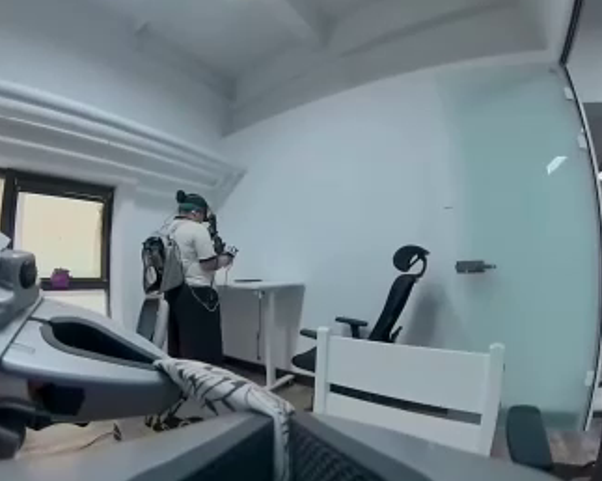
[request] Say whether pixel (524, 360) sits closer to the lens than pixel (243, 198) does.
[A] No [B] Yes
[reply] [B]
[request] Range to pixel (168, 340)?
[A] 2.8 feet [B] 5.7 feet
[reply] [B]
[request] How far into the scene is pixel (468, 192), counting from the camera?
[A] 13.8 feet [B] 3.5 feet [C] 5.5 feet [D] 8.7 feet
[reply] [C]
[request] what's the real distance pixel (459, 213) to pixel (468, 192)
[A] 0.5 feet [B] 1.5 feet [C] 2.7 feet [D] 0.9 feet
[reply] [A]
